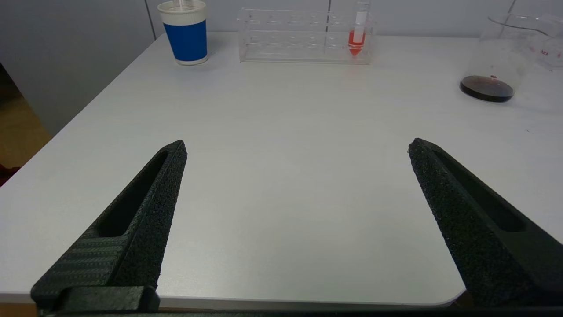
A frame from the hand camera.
the point at [266, 104] z distance from camera = 16.1 in
the point at [363, 274] range from camera = 8.7 in
point-to-point distance the point at [291, 298]–the point at [51, 204] = 9.6 in
camera range to the point at [267, 92] = 17.2 in
